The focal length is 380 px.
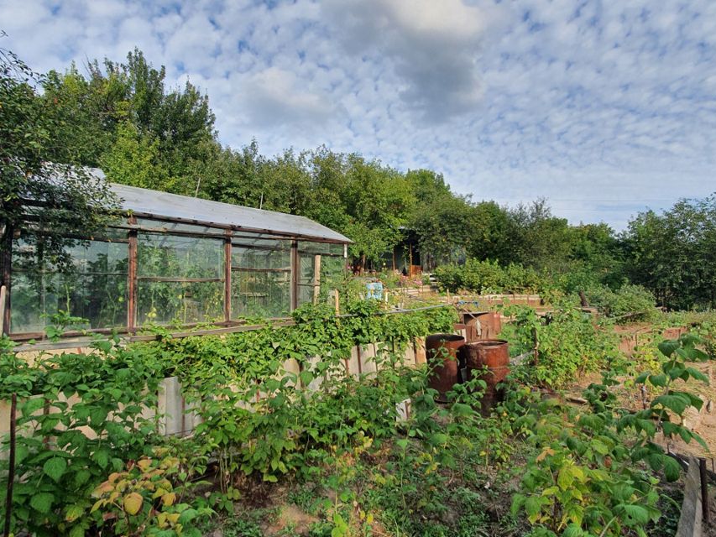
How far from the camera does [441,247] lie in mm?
24148

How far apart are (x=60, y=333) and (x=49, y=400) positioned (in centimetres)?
68

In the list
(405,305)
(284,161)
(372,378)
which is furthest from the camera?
(284,161)

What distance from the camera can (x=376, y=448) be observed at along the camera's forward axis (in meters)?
3.27

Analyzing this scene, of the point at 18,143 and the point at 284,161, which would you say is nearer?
the point at 18,143

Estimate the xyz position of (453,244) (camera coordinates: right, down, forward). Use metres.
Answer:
(6.06, -1.52, 24.15)

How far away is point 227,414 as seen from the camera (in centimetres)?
260

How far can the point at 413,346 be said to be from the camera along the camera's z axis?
669 cm

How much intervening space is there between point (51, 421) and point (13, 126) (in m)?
4.53

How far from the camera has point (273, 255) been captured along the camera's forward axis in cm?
972

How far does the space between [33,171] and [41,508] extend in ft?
16.4

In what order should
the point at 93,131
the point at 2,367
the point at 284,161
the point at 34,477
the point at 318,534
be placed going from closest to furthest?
the point at 34,477, the point at 318,534, the point at 2,367, the point at 93,131, the point at 284,161

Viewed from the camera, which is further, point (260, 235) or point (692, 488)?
point (260, 235)

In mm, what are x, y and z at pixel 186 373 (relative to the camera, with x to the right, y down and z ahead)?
(-1871, 1150, 4082)

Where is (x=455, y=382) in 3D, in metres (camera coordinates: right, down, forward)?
(1.27, 1.48, 4.96)

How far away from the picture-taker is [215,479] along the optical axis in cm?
288

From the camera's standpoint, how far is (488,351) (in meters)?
4.61

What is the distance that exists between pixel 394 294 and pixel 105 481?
11.9 metres

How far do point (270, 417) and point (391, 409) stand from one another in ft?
3.47

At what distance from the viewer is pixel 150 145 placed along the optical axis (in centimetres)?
1954

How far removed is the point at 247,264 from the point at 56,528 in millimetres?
7350

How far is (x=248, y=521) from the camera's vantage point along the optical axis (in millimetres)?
2549

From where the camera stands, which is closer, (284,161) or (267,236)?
(267,236)
